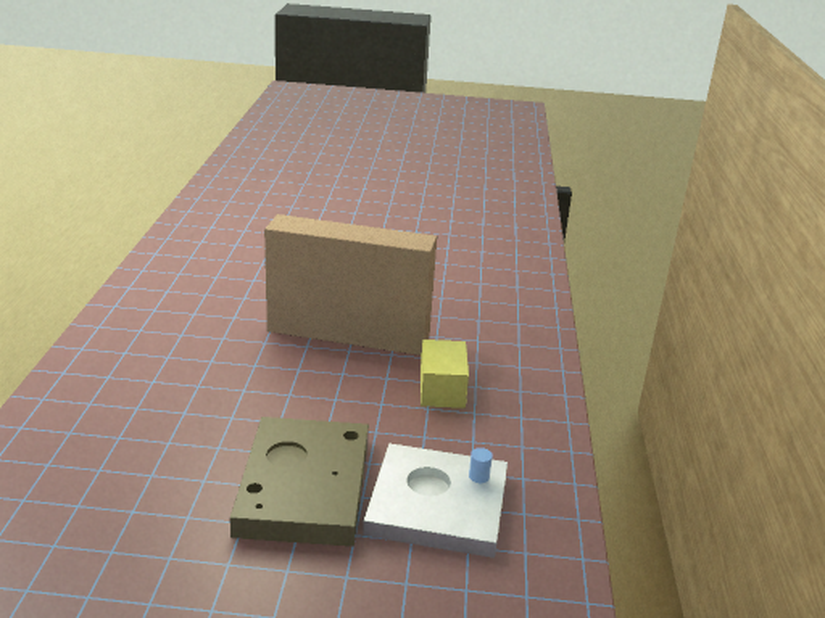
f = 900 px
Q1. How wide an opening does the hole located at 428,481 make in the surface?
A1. ~4.2 cm

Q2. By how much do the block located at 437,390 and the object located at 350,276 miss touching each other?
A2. ~3.3 cm

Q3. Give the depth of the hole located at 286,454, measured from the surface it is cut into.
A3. ~0.5 cm

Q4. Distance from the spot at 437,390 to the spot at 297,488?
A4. ~21.6 cm

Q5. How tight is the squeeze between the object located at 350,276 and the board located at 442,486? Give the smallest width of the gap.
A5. ~19.6 cm

